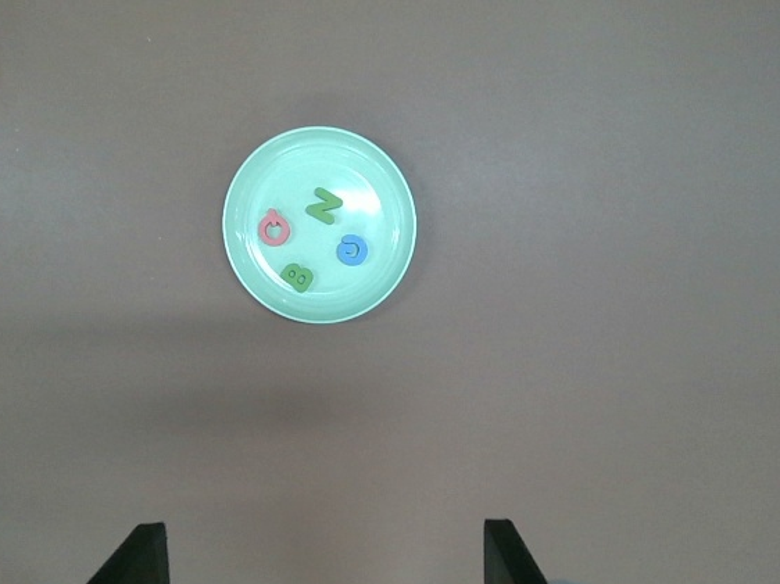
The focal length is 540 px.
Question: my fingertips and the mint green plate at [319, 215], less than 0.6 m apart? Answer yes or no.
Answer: Yes.

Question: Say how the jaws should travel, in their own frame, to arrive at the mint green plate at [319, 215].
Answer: Left by 0.029 m, up by 0.138 m, forward by 0.423 m.

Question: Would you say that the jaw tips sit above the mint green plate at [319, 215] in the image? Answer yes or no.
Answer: No.

